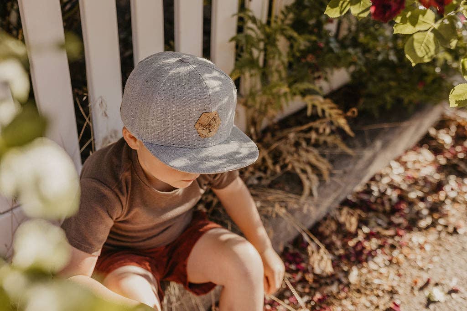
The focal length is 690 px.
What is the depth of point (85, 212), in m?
1.069
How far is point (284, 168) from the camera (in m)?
1.705
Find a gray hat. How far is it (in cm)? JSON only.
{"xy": [186, 114], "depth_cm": 101.2}
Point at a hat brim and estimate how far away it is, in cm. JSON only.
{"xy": [210, 155], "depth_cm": 104.8}
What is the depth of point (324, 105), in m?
1.581
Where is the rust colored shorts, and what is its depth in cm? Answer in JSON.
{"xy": [163, 257], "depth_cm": 125.6}
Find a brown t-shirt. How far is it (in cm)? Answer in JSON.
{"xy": [131, 203], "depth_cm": 114.5}
